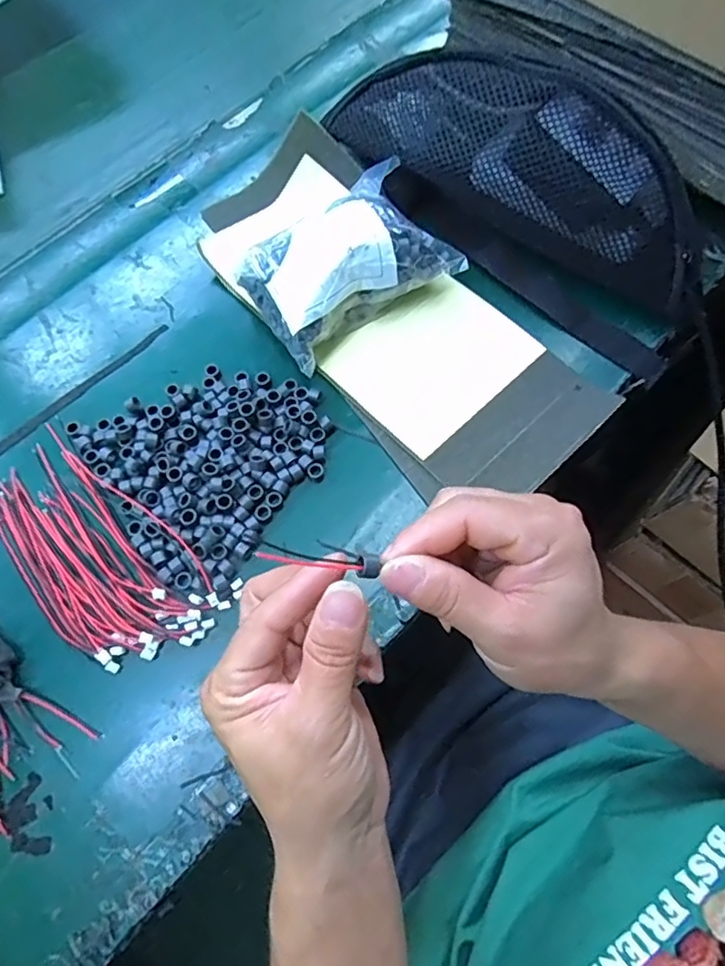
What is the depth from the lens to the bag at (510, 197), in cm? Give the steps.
Edge pixels: (360, 82), (692, 321)
Physical span across the line of sight ≈ 28.0 cm
Apparent span = √((692 - 360)² + (321 - 82)²) = 409 px
Focal length ≈ 590 px
Depth = focal length × physical span / apparent span = 590 × 28.0 / 409 = 40.4 cm
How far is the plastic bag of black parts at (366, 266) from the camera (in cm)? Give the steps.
Edge pixels: (298, 368), (462, 254)
Physical span across the line of sight ≈ 13.8 cm
Apparent span = √((462 - 298)² + (368 - 254)²) = 200 px
Depth = focal length × physical span / apparent span = 590 × 13.8 / 200 = 40.7 cm
